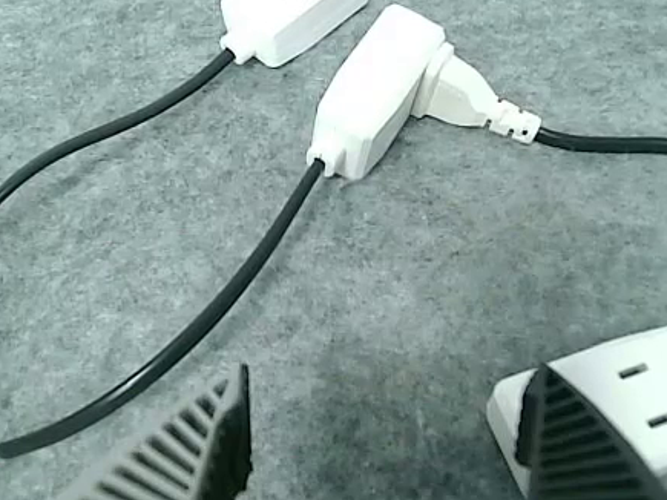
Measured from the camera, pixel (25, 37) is 10.6in away.
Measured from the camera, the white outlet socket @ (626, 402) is 6.1in away.
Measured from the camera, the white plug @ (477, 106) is 8.4in away.
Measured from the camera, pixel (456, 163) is 8.6in away.
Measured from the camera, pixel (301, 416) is 7.1in away.
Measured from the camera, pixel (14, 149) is 9.5in away.
